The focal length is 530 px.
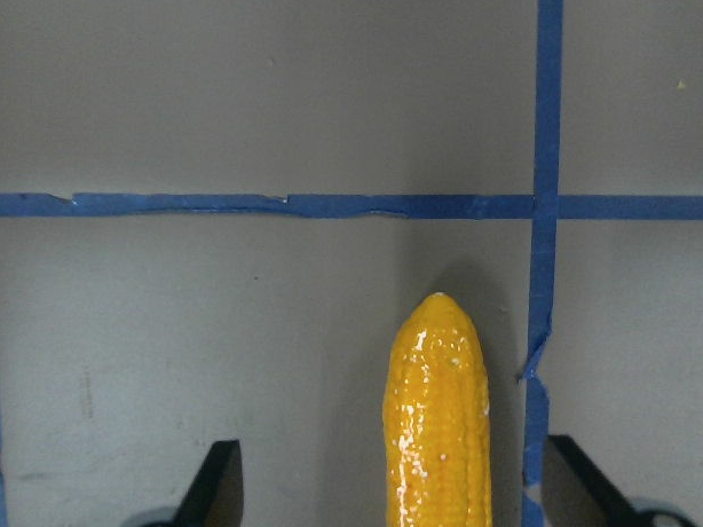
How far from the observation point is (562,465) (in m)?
0.132

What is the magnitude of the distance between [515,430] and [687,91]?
0.154 meters

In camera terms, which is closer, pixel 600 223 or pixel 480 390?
pixel 480 390

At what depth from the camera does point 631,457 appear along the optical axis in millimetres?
226

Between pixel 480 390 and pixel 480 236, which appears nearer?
pixel 480 390

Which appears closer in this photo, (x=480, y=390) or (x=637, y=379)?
(x=480, y=390)

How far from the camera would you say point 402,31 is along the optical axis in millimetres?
208

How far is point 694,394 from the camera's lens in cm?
22.2

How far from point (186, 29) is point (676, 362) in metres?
0.243

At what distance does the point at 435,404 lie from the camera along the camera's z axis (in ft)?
0.623

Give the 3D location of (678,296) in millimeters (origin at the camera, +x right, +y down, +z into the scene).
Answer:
(135, 13, 217)

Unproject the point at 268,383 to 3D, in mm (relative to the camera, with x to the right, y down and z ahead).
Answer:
(-35, 51, 226)

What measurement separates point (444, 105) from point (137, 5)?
12.8cm

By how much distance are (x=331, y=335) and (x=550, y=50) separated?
14.4 centimetres

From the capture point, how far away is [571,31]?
0.677 ft

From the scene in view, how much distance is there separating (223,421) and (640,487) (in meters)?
0.182

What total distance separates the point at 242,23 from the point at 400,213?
0.098 metres

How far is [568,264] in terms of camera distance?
217mm

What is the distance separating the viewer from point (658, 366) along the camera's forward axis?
0.221m

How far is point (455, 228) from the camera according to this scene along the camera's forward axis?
0.711 ft

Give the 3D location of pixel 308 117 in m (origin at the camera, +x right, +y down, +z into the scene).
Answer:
(-0.017, -0.059, 0.213)
